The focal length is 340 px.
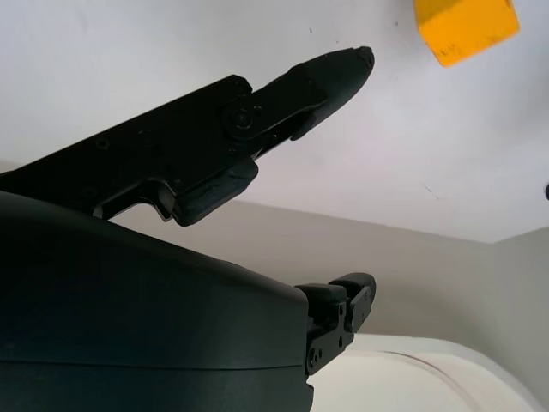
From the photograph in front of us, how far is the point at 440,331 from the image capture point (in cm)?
85.2

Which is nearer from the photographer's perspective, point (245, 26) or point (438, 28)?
point (438, 28)

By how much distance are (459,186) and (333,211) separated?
0.269m

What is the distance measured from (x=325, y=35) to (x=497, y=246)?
2.852 ft

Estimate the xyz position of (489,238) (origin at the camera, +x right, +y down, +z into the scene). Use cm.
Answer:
(55.1, 8.3, 88.7)

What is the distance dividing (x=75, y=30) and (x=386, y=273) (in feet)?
2.542

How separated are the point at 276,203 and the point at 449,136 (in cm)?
38.5

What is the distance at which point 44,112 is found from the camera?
490 mm

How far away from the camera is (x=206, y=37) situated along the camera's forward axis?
13.82 inches

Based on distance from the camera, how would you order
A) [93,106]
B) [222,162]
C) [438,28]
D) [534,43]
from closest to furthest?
[222,162]
[438,28]
[534,43]
[93,106]

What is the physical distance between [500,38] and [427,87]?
0.202m

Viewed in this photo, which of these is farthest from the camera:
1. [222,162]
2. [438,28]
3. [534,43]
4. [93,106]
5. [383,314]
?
[383,314]

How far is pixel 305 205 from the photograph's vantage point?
0.763 m

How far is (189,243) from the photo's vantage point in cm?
72.8

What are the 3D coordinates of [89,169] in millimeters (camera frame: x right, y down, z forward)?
(-41, -8, 71)

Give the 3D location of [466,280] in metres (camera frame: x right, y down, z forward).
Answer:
(0.496, 0.197, 0.899)

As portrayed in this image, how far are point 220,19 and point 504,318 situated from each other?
99.8cm

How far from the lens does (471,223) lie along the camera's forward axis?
0.798 metres

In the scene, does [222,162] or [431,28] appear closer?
[222,162]

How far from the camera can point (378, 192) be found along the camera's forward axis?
2.226ft

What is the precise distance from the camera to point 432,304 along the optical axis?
0.861 meters

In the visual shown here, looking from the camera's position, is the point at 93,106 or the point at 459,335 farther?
the point at 459,335

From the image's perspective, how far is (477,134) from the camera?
482mm
